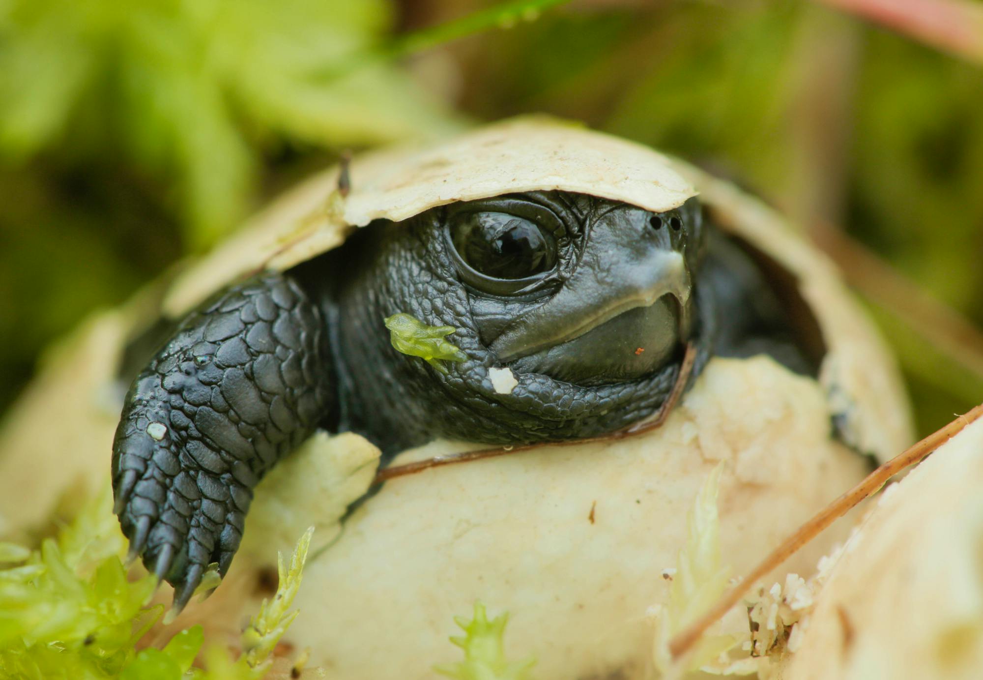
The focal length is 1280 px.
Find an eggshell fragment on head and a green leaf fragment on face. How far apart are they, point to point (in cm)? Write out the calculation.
Eggshell fragment on head: pixel (434, 187), depth ~ 3.6 cm
Green leaf fragment on face: pixel (422, 340), depth ~ 3.6 cm
Offset across the image ~ 0.4 cm
Depth offset = 3.6 - 3.6 = 0.0 cm
Straight-line distance = sqrt(offset across the image**2 + depth offset**2) = sqrt(0.4**2 + 0.0**2) = 0.4 cm
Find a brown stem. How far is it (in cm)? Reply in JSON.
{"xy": [526, 447], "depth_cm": 3.8}
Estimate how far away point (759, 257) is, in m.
0.046
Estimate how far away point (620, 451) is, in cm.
3.8
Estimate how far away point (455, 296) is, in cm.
3.7
